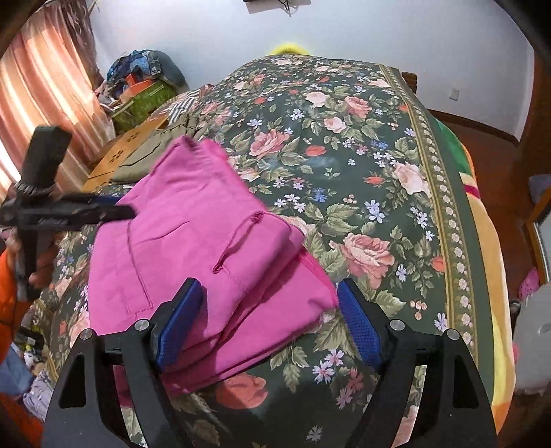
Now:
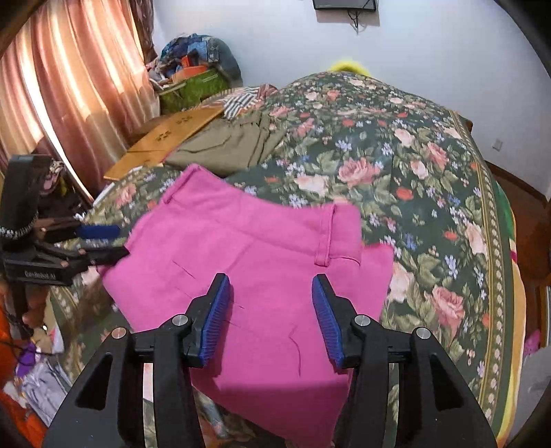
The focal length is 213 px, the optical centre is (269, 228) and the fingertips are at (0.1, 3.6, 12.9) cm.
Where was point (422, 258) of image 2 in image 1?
[333, 209]
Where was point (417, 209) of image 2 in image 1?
[330, 162]
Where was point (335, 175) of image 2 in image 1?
[247, 152]
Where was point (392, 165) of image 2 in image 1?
[301, 128]
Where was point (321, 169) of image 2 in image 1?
[234, 150]
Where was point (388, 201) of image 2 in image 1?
[296, 162]
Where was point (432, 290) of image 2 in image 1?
[344, 239]
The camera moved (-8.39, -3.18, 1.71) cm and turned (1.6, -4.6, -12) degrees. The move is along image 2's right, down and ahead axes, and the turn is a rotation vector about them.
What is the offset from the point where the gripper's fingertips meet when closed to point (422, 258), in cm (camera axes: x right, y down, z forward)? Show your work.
Same point in image 1: (333, 209)
Lens distortion: too large to triangulate
Depth by eye: about 18.9 cm
Right of the camera: about 16.9 cm
Down from the camera: about 3.3 cm
From the fingertips = (right, down, depth) - fingertips = (16.9, 3.3, 18.9) - (0.1, 3.6, 12.9) = (16.8, -0.3, 6.0) cm
Between the fingers? no
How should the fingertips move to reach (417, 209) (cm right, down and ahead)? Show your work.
Same point in image 1: (330, 162)
Lens distortion: too large to triangulate
Depth by eye: about 23.3 cm
Right of the camera: about 19.7 cm
Down from the camera: about -2.5 cm
From the fingertips = (right, down, depth) - fingertips = (19.7, -2.5, 23.3) - (0.1, 3.6, 12.9) = (19.6, -6.1, 10.4) cm
Between the fingers? no
